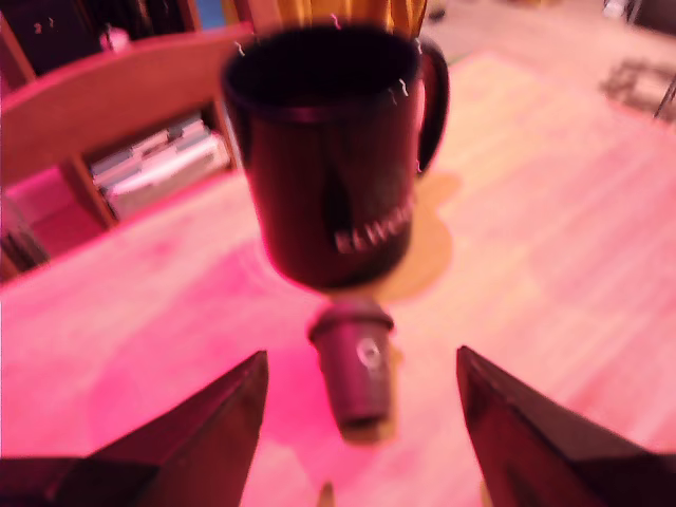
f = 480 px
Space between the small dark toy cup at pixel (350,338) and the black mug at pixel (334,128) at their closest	37 mm
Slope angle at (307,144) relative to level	90 deg
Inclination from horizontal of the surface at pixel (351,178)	90 deg
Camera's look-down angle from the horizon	47 deg
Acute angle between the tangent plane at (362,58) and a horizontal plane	77 deg
